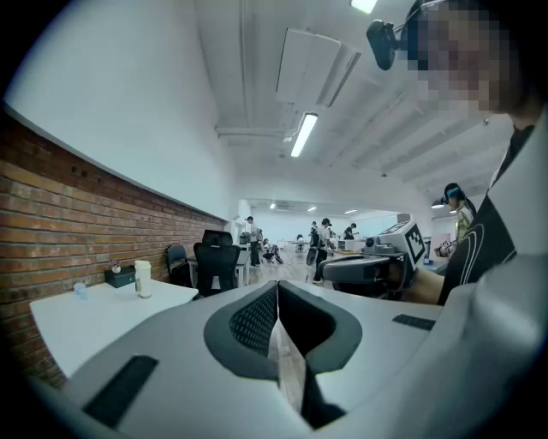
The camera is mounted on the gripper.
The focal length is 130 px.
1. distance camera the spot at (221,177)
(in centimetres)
Around 239.2 centimetres.
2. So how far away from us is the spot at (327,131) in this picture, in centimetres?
Looks like 239.1 centimetres.
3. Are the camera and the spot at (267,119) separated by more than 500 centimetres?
No.
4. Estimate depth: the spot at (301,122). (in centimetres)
Maybe 169.8 centimetres.
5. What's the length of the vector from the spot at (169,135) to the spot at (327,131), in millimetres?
About 2843 millimetres, straight-line.
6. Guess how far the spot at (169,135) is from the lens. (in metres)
Close to 0.820 metres.
